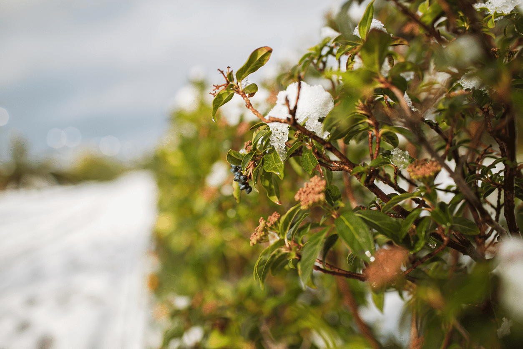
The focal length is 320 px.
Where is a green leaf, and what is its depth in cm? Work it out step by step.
Pixel: (310, 255)
Opposite edges: (303, 284), (325, 227)
Size in pixels = √((325 - 303)² + (284 - 227)²) = 61 px
Physical size ≈ 5.5 cm
Distance = focal length · physical size / size in pixels = 320 · 5.5 / 61 = 28.9 cm
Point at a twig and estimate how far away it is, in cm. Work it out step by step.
Pixel: (428, 255)
Opposite edges: (403, 274), (450, 239)
Size in pixels = √((450 - 403)² + (274 - 239)²) = 59 px
Physical size ≈ 5.9 cm
Distance = focal length · physical size / size in pixels = 320 · 5.9 / 59 = 32.0 cm
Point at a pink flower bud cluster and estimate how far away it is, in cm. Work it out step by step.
Pixel: (312, 193)
Opposite edges: (300, 206), (324, 179)
Size in pixels = √((324 - 300)² + (206 - 179)²) = 36 px
Physical size ≈ 3.4 cm
Distance = focal length · physical size / size in pixels = 320 · 3.4 / 36 = 30.2 cm
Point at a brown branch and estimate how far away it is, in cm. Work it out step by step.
Pixel: (510, 171)
Opposite edges: (508, 105), (511, 233)
Size in pixels = √((511 - 508)² + (233 - 105)²) = 128 px
Physical size ≈ 13.4 cm
Distance = focal length · physical size / size in pixels = 320 · 13.4 / 128 = 33.5 cm
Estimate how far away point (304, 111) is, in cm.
36.8
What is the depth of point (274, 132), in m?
0.356
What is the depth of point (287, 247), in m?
0.358
